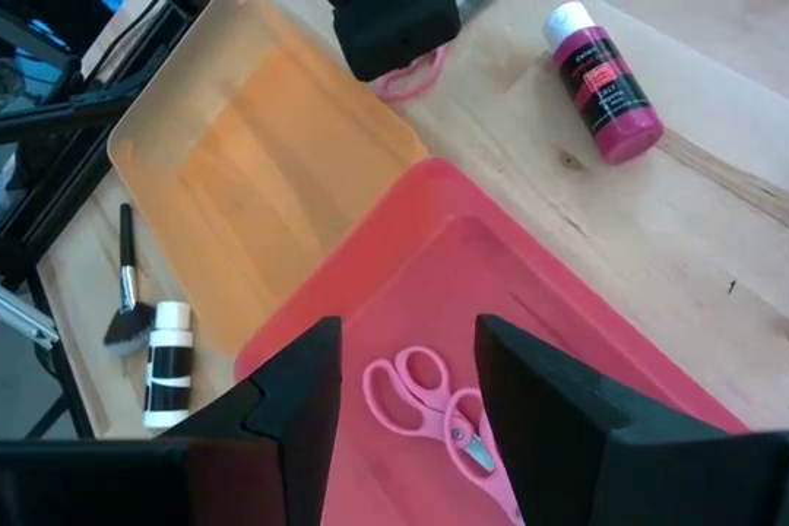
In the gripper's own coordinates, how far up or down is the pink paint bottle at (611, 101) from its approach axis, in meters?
up 0.046 m

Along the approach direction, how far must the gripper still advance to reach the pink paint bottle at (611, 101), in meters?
0.176 m

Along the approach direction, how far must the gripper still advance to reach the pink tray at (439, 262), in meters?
0.199 m

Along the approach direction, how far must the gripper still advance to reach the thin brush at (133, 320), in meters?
0.288 m

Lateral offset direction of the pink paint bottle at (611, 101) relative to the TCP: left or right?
right

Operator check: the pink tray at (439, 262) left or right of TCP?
right

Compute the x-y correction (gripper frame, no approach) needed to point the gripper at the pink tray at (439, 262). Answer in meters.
right 0.032 m; down 0.056 m

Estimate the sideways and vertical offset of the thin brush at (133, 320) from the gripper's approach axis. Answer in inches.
left 9.0 in; down 5.8 in

